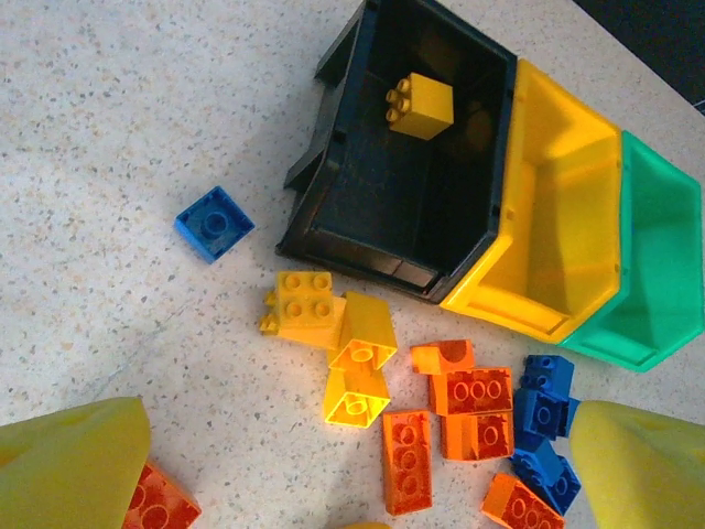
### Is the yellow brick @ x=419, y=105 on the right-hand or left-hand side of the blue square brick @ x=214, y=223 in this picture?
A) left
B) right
B

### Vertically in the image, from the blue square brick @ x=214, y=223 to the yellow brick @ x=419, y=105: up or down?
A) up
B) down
A

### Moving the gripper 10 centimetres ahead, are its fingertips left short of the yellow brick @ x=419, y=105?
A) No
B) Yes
B

